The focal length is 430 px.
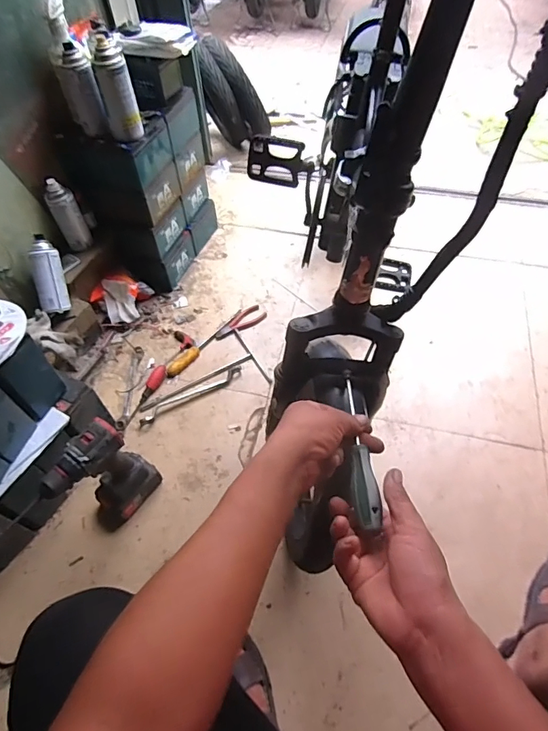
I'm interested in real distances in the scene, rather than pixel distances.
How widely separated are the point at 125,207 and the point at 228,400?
56.7 cm

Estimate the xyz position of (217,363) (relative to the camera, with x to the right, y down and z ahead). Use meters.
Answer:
(-0.138, -0.004, 1.054)

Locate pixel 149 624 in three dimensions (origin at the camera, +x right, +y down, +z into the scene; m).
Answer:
(-0.083, 0.172, 0.288)

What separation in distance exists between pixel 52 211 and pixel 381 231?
82.2 cm

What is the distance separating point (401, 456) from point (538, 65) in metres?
0.713

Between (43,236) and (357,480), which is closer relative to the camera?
(357,480)

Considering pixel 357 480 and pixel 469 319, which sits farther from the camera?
pixel 469 319

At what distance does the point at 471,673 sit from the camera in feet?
1.025

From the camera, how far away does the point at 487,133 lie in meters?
1.768

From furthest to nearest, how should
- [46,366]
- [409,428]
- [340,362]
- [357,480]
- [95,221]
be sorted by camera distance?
[95,221] → [409,428] → [46,366] → [340,362] → [357,480]

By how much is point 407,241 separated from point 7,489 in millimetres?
1161

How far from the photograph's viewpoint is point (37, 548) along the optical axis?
820mm

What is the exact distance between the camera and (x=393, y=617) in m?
0.352

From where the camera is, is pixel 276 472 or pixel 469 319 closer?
pixel 276 472

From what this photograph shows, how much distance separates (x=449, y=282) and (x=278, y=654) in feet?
3.170

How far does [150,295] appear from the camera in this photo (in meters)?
1.177

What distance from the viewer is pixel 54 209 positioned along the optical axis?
3.183ft

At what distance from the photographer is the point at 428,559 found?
0.367 meters

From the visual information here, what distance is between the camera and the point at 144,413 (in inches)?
38.49

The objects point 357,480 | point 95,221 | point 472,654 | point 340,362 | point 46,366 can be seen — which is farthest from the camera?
point 95,221

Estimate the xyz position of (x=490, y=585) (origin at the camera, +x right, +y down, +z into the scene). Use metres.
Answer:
(0.385, 0.391, 0.769)

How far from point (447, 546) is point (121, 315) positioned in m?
0.901

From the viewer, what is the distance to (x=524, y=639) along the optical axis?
0.651 metres
